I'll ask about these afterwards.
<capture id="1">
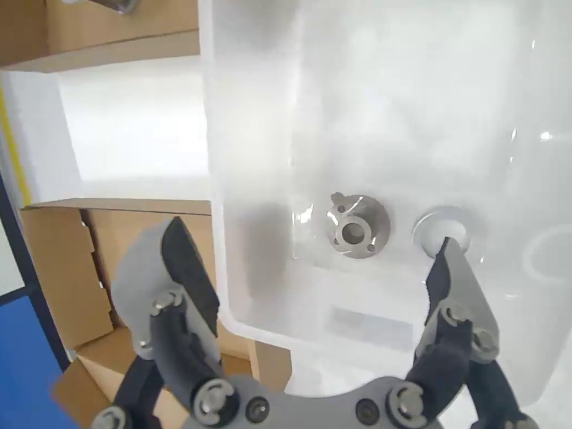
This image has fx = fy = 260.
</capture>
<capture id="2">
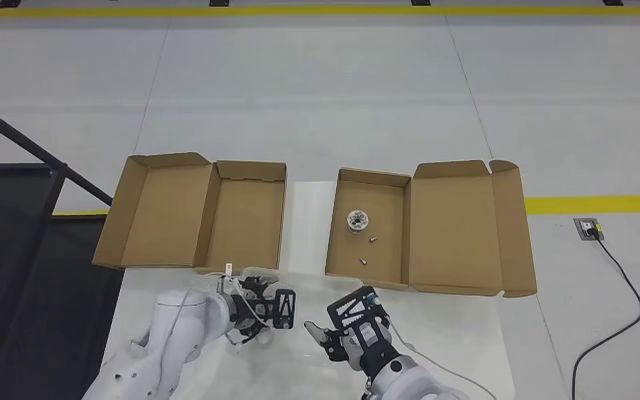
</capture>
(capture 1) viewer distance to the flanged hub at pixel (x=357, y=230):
21.5 centimeters
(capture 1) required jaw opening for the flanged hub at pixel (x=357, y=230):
5.2 centimeters
